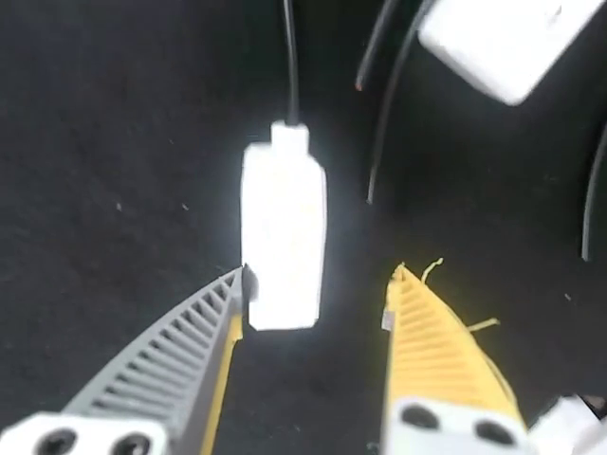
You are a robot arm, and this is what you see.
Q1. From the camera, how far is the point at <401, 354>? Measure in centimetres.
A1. 9.3 cm

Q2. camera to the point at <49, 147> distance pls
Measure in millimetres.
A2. 122 mm

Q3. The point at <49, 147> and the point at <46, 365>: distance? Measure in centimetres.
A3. 8.7 cm

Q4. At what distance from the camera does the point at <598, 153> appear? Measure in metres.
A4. 0.141 m

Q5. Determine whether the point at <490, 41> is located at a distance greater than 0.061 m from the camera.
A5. yes

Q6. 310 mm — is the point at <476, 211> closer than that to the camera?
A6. yes

